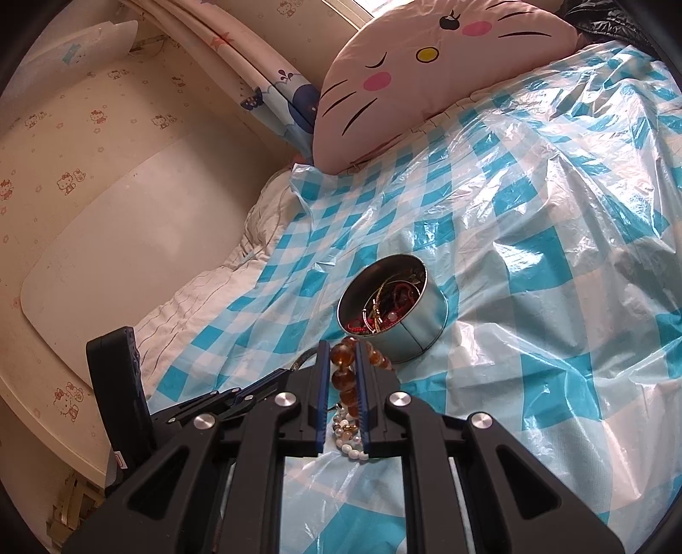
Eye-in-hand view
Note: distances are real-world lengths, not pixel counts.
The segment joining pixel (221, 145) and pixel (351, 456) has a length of 129.5 cm.
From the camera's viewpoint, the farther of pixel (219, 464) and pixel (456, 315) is pixel (456, 315).
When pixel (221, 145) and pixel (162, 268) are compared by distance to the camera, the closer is pixel (162, 268).
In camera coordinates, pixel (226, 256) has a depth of 90.9 cm.
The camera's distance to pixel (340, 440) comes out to 18.9 cm.
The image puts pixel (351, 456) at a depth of 17.0 cm.
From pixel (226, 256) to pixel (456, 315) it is 89.0 cm.
